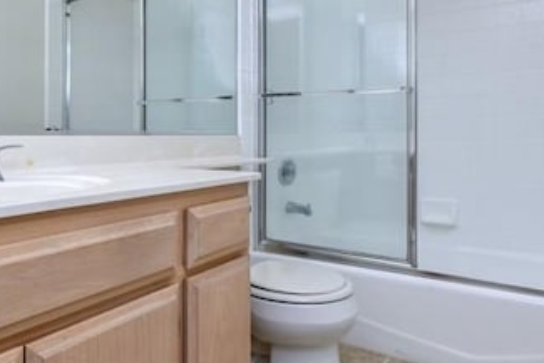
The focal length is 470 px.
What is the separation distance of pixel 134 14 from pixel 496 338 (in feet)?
5.86

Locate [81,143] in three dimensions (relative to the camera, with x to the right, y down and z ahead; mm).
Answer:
(-617, -124, 1423)

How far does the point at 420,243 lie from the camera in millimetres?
2779

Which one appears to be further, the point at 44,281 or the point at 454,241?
the point at 454,241

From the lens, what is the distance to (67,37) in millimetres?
1396

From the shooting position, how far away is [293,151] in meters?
2.61

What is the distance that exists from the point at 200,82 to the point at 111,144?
0.70 m

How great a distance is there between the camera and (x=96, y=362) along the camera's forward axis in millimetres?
818

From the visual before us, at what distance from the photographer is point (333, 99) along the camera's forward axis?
265cm

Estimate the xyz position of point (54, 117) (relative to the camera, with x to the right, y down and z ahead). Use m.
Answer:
(-0.69, -0.20, 1.37)

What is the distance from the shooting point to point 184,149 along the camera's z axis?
1864 mm

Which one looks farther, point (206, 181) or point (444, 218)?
point (444, 218)

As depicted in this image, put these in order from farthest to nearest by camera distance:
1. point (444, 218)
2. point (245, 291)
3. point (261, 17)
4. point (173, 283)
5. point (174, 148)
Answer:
point (444, 218) > point (261, 17) > point (174, 148) > point (245, 291) > point (173, 283)

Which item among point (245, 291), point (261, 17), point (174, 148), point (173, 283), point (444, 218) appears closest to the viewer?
point (173, 283)

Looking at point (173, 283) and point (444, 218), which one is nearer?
point (173, 283)

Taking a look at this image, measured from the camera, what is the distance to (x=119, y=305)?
2.90 ft

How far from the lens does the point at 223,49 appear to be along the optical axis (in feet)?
7.24

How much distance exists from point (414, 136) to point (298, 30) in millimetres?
860

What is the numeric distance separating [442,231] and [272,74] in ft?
4.16

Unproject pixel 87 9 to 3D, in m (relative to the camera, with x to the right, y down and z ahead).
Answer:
(-0.63, -0.59, 1.47)

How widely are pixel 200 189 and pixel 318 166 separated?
167cm

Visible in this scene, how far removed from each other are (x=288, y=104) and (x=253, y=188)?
49 centimetres

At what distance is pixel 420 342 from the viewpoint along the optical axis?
202 cm
